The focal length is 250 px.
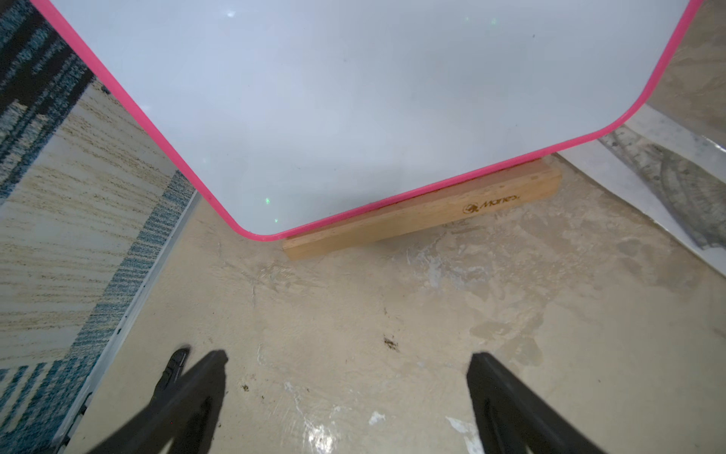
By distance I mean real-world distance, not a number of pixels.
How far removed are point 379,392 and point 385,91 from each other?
19.9 centimetres

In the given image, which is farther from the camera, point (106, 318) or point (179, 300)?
point (106, 318)

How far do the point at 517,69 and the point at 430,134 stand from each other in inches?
1.96

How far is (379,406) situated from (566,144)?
220 mm

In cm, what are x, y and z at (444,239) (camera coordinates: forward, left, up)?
(21.8, -7.9, -1.5)

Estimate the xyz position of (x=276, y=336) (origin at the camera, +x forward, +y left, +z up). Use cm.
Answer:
(22.6, 6.7, -9.6)

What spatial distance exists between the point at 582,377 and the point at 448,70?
0.210m

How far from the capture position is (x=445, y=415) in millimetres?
186

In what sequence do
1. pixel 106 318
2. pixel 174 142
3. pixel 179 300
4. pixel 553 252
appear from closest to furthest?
pixel 174 142 < pixel 553 252 < pixel 179 300 < pixel 106 318

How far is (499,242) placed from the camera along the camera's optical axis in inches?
8.19

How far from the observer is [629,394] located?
0.550 feet

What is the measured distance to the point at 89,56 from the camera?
10.5 centimetres

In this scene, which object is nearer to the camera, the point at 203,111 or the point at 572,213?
the point at 203,111

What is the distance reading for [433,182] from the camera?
17.4cm

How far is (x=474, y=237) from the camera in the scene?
213 millimetres

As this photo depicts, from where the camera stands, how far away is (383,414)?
7.64 inches

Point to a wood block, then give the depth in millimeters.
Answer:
(424,212), 173 millimeters

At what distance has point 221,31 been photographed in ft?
0.350
